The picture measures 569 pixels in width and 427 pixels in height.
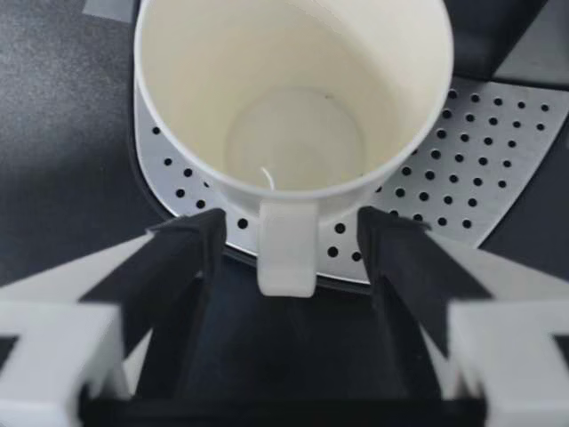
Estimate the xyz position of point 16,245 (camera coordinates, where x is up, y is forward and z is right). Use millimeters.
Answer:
(-11, 249, -117)

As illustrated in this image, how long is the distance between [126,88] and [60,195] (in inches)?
2.27

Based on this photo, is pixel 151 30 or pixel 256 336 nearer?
pixel 151 30

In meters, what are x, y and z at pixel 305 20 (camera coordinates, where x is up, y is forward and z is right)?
(0.065, 0.184, 0.008)

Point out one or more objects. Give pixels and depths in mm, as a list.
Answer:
- handle [286, 249]: 143 mm

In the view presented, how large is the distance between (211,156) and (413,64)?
0.077 metres

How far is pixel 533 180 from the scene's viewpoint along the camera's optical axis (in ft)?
0.727

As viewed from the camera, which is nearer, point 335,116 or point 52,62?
point 335,116

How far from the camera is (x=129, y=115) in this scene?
0.754 ft

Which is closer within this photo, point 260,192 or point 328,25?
point 260,192

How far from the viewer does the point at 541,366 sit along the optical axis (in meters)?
0.058

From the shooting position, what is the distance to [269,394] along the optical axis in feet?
0.773

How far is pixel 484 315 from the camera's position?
0.215 feet

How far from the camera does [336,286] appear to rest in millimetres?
215

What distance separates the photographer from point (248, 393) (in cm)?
23.6

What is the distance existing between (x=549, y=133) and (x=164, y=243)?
0.600ft

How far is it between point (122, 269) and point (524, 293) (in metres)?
0.054

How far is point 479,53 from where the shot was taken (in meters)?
0.218
